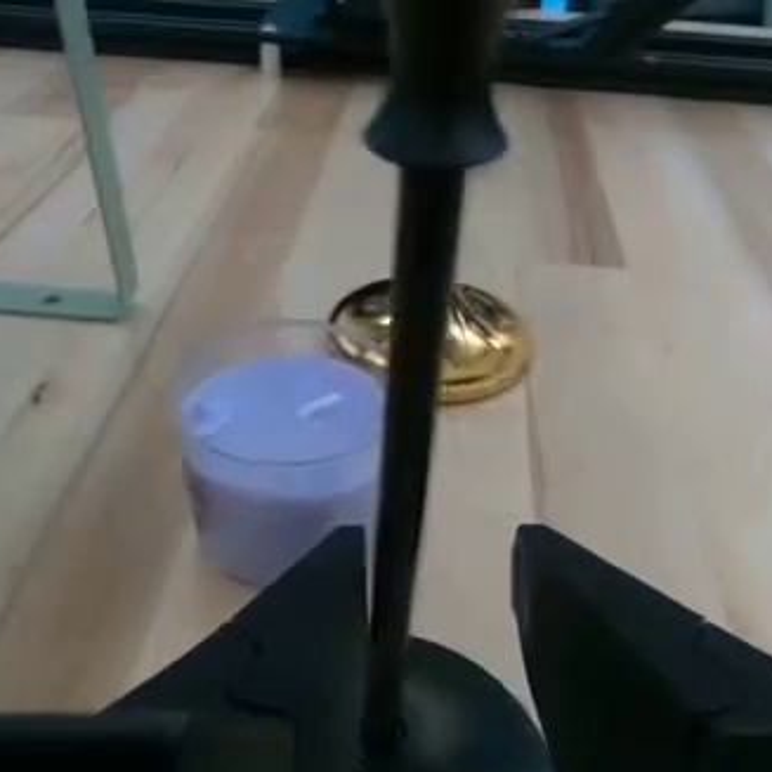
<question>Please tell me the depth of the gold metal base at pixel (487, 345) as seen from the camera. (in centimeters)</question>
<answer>approximately 25.2cm</answer>
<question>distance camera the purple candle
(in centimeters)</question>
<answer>approximately 17.1cm</answer>
